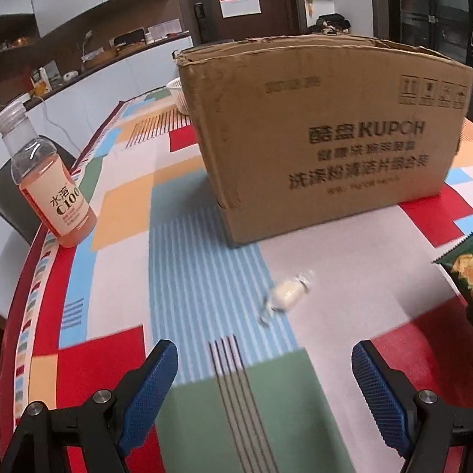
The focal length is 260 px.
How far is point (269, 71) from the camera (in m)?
0.113
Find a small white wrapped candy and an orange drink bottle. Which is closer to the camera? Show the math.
Small white wrapped candy: pixel (287, 294), depth ≈ 18.4 cm
Orange drink bottle: pixel (49, 188), depth ≈ 20.9 cm
Depths: 18.4 < 20.9
Answer: small white wrapped candy
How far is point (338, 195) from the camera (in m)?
0.204
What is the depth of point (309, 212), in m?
0.212
